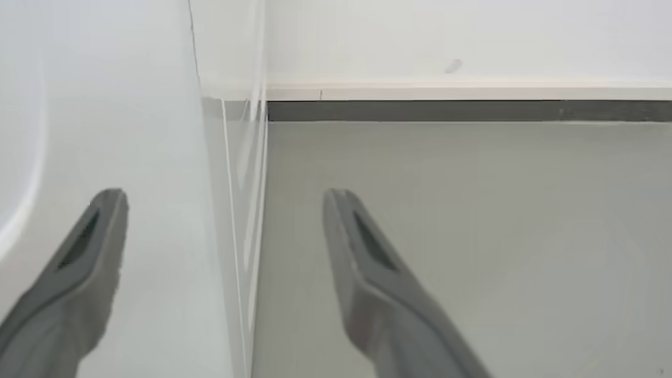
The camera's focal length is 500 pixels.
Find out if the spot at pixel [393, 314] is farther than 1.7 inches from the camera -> yep
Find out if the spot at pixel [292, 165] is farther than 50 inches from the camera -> nope
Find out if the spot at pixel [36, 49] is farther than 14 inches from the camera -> nope
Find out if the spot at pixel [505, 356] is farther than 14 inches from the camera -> yep
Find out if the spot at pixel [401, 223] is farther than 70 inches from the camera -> nope
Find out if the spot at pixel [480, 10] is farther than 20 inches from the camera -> yep
